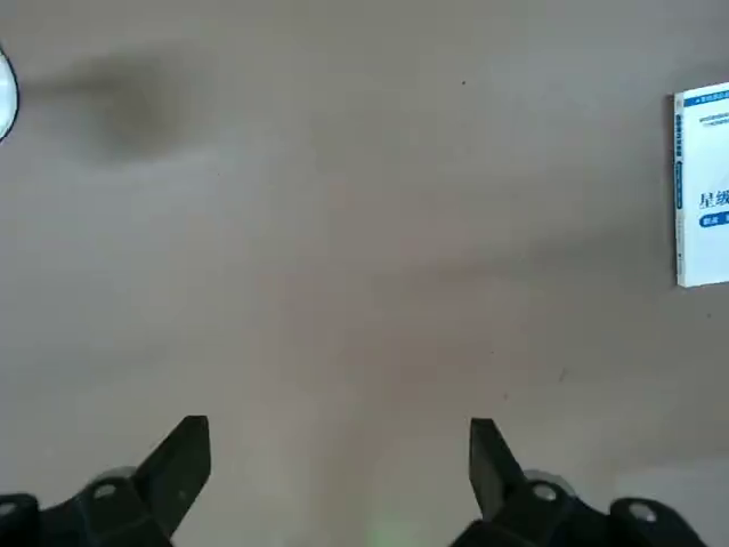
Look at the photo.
[INFO] distance from camera to the spot at column 577, row 273: 56.5 cm
[INFO] depth of the spot at column 383, row 177: 53.6 cm
[INFO] depth offset the spot at column 696, row 386 relative to the spot at column 430, row 111: 8.9 cm
[INFO] foreground pick, the spot at column 424, row 353 vs the spot at column 486, row 467: The spot at column 486, row 467
[INFO] distance the spot at column 696, row 386 to the spot at column 577, row 273: 25.1 cm
[INFO] lens-to-spot at column 588, row 428 distance: 62.0 cm
[INFO] the spot at column 588, row 428 / the spot at column 486, row 467 distance: 60.1 cm
[INFO] est. distance the spot at column 430, row 111 to the spot at column 424, row 353: 30.4 cm
